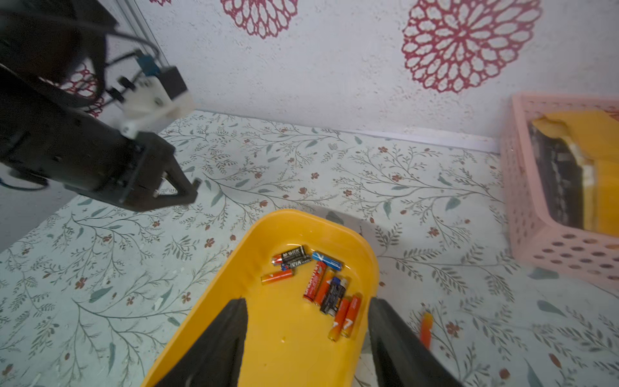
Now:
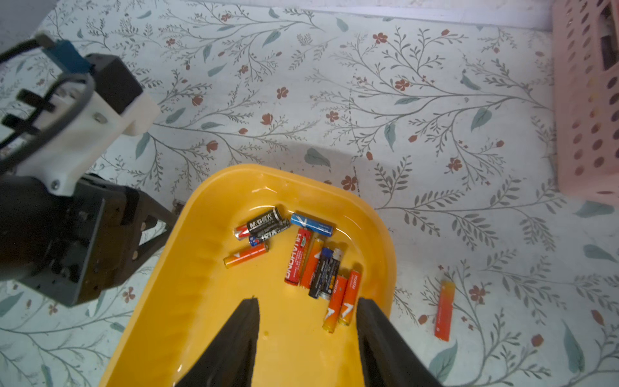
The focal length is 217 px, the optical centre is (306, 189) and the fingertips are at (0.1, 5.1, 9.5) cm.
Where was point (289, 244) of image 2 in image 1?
[309, 271]
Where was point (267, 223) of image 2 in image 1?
[295, 255]
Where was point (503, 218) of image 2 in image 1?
[471, 273]
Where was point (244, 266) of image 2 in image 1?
[275, 284]
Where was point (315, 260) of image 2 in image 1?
[327, 285]
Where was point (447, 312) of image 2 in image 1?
[427, 339]
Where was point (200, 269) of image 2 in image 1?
[244, 280]
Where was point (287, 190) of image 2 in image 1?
[312, 234]
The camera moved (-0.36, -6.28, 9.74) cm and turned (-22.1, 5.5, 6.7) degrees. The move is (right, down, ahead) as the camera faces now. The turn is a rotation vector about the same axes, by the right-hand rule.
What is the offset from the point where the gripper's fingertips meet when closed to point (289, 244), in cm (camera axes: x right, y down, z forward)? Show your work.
In image 1: (309, 271)
Lens distortion: small
Corrected for the turn = (309, 271) rotated by (22.1, -5.5, -6.7) degrees = (293, 184)
Parallax in y = 184 − 244 = -60 px
Pixels from centre = 184 − 189 = -5 px
Depth = (focal length × move down − pixels from centre × move ahead) / parallax = (217 × (-6.28) − (-5) × 9.74) / (-60) = (-1362.76 − (-48.7)) / (-60) = -1314.06 / (-60) = 21.9 cm
Right of the camera ≈ -1.8 cm
Down from the camera ≈ 5.2 cm
Offset = (right, down, depth) − fingertips = (-1.8, 5.2, 21.9) − (0.1, 5.1, 9.5) = (-1.9, 0.1, 12.4) cm
Is that point where the fingertips would close? no
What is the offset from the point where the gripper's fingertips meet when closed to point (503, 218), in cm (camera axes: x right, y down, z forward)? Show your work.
In image 1: (471, 273)
Lens distortion: small
Corrected for the turn = (471, 273) rotated by (22.1, -5.5, -6.7) degrees = (436, 167)
Parallax in x = 436 − 503 = -67 px
Pixels from centre = 436 − 306 = 130 px
Depth = (focal length × move right − pixels from centre × move ahead) / parallax = (217 × (-0.36) − 130 × 9.74) / (-67) = (-78.12 − 1266.2) / (-67) = -1344.32 / (-67) = 20.1 cm
Right of the camera ≈ 18.3 cm
Down from the camera ≈ 2.5 cm
Offset = (right, down, depth) − fingertips = (18.3, 2.5, 20.1) − (0.1, 5.1, 9.5) = (18.2, -2.6, 10.6) cm
Is that point where the fingertips would close? no
